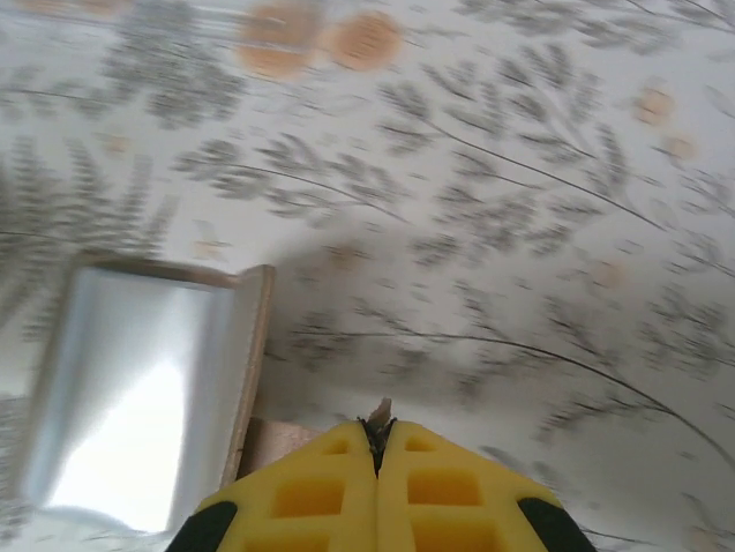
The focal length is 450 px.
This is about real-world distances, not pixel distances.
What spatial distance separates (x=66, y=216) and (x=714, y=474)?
28.1cm

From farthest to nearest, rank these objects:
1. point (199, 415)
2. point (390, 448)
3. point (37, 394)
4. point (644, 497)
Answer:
1. point (37, 394)
2. point (199, 415)
3. point (644, 497)
4. point (390, 448)

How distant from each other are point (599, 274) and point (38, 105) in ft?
0.907

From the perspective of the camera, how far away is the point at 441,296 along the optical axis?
0.171 metres

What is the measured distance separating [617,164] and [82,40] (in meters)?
0.263

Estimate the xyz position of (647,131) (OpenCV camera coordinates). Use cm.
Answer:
(10.5, -5.4, 16.6)

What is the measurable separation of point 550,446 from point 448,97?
0.139m

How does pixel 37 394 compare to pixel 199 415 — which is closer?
pixel 199 415

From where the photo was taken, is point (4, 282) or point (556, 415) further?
point (4, 282)

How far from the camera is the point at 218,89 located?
0.687 feet

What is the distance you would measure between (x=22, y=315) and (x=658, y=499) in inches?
10.62

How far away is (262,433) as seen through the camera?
173 mm

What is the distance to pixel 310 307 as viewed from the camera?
18.1cm

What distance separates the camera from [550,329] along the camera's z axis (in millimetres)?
161

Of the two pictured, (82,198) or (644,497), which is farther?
(82,198)

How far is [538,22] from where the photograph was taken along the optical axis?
18.3 centimetres

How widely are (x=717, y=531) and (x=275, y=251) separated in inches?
7.12

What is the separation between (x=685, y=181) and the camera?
0.526ft

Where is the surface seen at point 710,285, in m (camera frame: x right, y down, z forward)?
(0.118, 0.003, 0.153)

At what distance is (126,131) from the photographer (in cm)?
21.6

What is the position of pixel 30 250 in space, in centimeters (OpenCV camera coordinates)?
(-16.2, -1.2, 21.5)

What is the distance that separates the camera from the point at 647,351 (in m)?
0.153

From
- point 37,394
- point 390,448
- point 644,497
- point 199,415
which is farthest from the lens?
point 37,394
